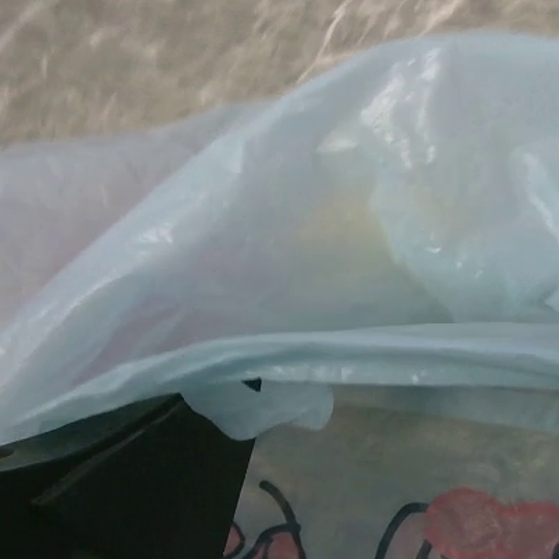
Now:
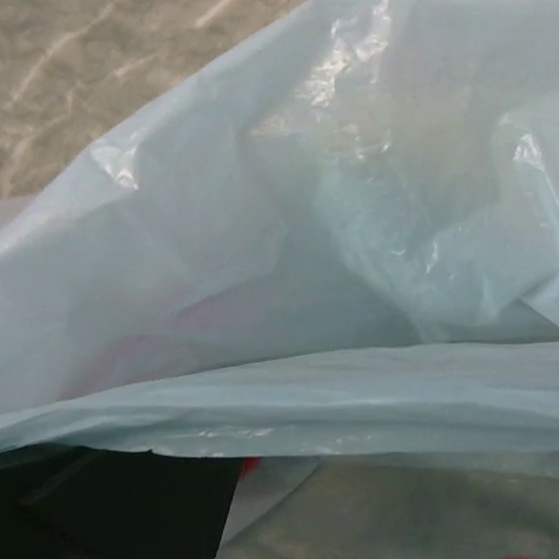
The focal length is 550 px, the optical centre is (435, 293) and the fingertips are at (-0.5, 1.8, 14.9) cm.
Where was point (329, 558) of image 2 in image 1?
[302, 481]
